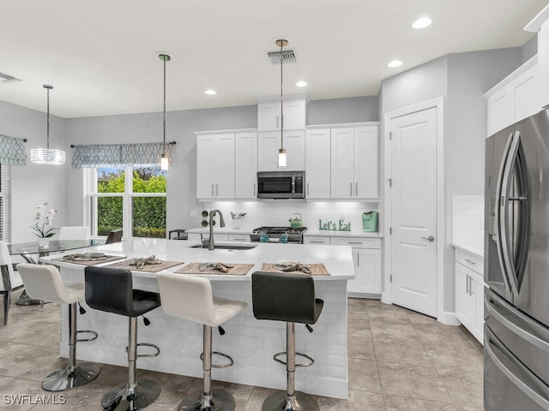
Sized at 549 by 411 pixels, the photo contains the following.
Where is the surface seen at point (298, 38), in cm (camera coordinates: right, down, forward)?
(23, -165, 316)

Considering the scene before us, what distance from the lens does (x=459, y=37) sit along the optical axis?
3154mm

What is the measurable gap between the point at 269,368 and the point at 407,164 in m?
2.85

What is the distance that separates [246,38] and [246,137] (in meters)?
1.95

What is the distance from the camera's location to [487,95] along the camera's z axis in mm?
3334

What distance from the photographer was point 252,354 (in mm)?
2328

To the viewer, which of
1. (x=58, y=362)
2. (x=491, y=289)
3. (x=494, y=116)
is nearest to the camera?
(x=491, y=289)

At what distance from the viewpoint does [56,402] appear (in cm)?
216

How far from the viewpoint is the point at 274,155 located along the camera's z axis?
16.0 feet

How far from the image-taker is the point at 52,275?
213 cm

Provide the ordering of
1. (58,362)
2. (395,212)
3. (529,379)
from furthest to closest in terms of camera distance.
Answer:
(395,212), (58,362), (529,379)

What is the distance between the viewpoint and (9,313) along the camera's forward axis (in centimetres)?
383

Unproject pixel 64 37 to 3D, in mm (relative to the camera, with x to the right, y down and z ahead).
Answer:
(-2027, -1629, 3113)

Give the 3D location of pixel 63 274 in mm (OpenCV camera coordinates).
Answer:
(-1828, 599, 2797)

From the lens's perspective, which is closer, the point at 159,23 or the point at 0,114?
the point at 159,23

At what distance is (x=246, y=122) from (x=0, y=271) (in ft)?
12.4

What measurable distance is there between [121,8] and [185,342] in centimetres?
275

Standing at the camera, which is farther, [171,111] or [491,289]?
[171,111]

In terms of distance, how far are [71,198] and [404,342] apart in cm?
624

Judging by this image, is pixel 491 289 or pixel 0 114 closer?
pixel 491 289

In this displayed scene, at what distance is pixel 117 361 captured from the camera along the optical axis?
2.65 metres

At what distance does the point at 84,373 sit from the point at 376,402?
7.07 feet

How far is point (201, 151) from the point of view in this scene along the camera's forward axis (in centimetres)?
523
